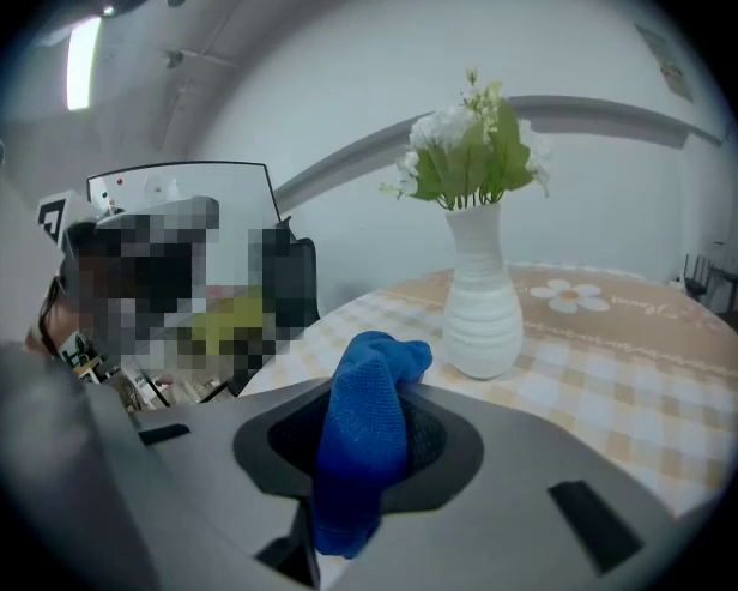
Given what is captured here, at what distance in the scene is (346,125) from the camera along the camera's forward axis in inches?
32.01

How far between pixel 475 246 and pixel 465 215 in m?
0.031

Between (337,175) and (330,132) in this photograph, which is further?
(337,175)

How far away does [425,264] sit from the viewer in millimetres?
1126

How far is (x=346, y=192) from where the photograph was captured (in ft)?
3.778

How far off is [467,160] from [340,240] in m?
1.295

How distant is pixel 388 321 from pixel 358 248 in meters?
0.986

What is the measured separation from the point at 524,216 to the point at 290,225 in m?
1.732

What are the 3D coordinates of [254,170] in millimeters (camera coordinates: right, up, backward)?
(-864, 943, -1063)

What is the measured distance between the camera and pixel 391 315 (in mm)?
430

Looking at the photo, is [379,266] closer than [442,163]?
No

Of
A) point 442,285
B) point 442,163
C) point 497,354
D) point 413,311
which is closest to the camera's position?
point 442,163

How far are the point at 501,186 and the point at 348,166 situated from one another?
1254mm

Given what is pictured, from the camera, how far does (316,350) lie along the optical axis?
1.199 feet

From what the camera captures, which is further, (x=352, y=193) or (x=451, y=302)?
(x=352, y=193)

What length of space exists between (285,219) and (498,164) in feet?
3.339

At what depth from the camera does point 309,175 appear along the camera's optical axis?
116.3 cm

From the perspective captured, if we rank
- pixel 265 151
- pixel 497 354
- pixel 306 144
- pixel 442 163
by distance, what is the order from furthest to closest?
pixel 265 151 → pixel 306 144 → pixel 497 354 → pixel 442 163

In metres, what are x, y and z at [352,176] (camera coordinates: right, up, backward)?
(-0.107, 0.801, -1.086)

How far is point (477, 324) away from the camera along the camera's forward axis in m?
0.169

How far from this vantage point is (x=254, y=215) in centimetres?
110.0

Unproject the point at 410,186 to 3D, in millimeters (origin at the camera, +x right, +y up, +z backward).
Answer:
(46, 120, -178)

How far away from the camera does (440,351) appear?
26.8 centimetres
